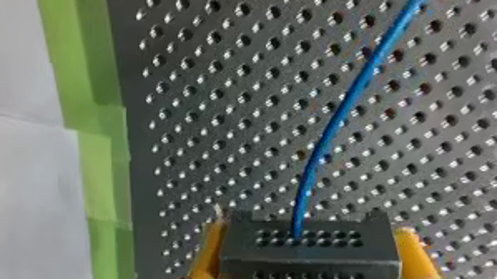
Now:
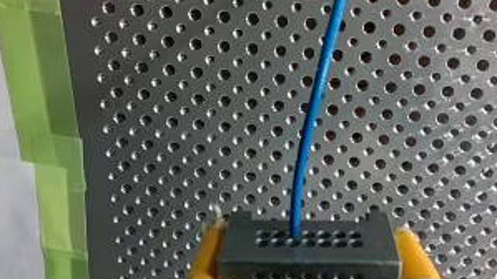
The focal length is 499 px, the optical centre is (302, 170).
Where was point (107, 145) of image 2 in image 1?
[150, 116]
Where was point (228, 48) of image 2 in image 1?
[277, 14]
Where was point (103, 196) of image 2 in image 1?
[147, 168]
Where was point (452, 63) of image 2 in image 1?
out of view
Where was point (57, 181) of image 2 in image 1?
[101, 151]
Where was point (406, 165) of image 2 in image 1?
[472, 148]
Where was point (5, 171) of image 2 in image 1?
[50, 139]
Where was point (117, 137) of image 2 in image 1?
[160, 107]
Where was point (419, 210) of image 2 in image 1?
[484, 198]
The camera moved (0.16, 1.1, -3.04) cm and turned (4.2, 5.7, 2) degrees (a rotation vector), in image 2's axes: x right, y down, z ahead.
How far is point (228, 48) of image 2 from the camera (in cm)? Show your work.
Match in image 1: (277, 14)
Lens distortion: small
Without the rotation = (277, 14) rotated by (-4.2, -5.7, -2) degrees = (223, 54)
Shift in y = 54 − 48 = 6 px, too small to triangulate
Estimated depth ≈ 35.7 cm
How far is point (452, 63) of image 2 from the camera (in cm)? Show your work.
Match in image 1: out of view, so can't triangulate
Estimated depth ≈ 35.1 cm
